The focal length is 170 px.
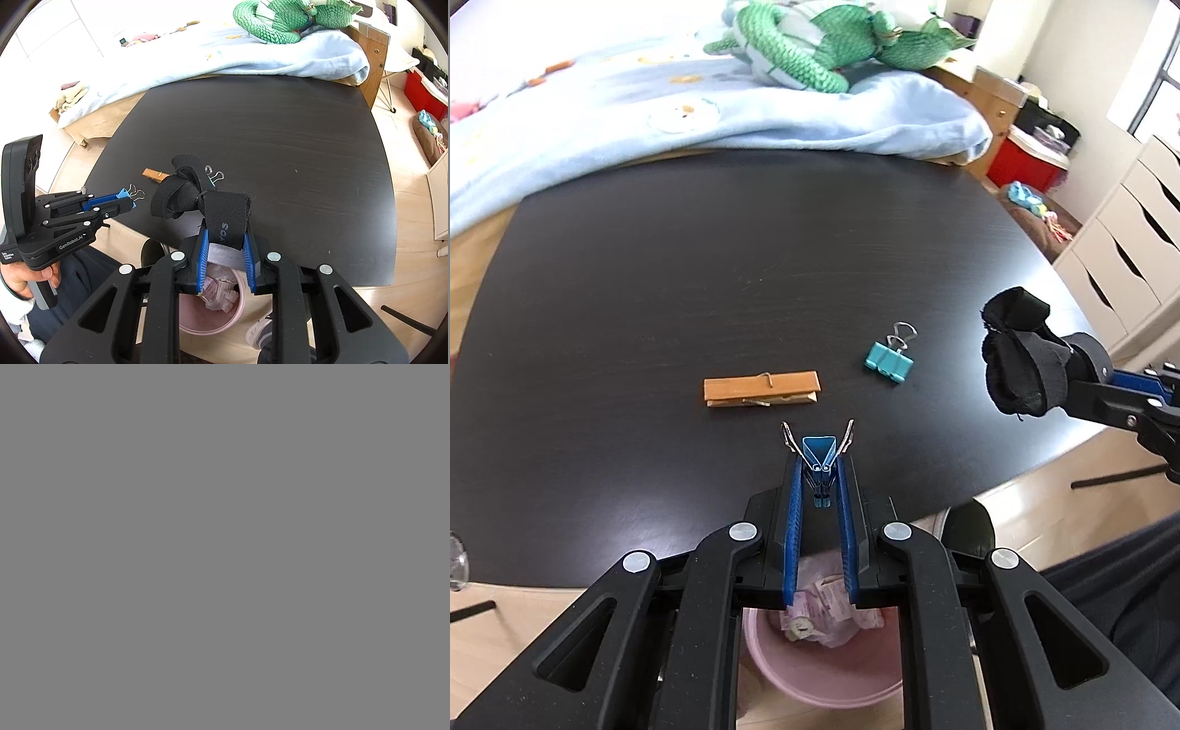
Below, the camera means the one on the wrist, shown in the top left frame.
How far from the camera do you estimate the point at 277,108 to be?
0.884 feet

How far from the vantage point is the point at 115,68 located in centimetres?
84.3

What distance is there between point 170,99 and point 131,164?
0.195 meters

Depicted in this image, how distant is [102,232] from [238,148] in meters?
0.879

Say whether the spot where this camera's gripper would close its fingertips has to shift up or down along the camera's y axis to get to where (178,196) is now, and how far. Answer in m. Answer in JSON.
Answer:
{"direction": "up", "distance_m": 0.025}

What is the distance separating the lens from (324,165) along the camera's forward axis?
19.8 centimetres

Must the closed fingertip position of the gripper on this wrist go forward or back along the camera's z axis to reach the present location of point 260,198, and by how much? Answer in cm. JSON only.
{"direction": "forward", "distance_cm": 7.1}

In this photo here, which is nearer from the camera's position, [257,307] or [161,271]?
[161,271]

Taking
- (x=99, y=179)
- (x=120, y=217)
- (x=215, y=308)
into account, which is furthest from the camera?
(x=215, y=308)

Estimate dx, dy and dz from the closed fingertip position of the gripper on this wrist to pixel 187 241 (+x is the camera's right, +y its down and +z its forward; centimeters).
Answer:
(-2.2, -0.2, -3.5)

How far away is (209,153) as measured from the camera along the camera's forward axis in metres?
0.254

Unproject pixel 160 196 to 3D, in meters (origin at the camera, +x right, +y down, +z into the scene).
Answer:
(-0.051, 0.012, 0.133)

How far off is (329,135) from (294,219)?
14.2 centimetres

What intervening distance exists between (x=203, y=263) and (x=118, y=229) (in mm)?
820

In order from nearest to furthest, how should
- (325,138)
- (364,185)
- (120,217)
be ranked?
(364,185) < (325,138) < (120,217)

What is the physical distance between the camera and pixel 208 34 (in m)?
0.631

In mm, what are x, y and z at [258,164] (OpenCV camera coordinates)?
(46, -23, 224)

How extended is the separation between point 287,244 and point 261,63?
0.372m

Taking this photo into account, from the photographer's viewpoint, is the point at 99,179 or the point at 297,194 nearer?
the point at 297,194

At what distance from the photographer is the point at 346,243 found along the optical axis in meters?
0.146

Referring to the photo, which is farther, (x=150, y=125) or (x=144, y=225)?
(x=150, y=125)

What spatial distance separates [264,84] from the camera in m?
0.316

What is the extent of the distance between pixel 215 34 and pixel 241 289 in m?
0.945

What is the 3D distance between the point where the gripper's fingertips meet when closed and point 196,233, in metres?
0.080

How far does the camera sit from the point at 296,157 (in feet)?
0.704

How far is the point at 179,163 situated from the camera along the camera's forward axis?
13.8 cm

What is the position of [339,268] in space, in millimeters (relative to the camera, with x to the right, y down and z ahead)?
(123, 92, 136)
